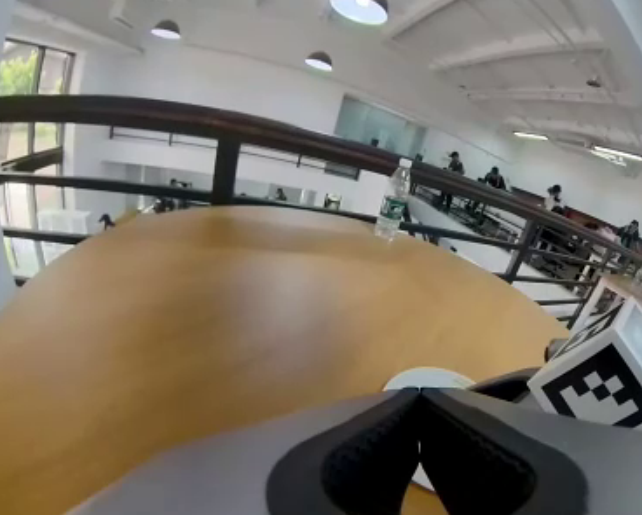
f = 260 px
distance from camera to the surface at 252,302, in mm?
385 millimetres
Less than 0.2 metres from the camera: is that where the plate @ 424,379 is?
nope
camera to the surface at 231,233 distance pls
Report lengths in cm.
59 centimetres
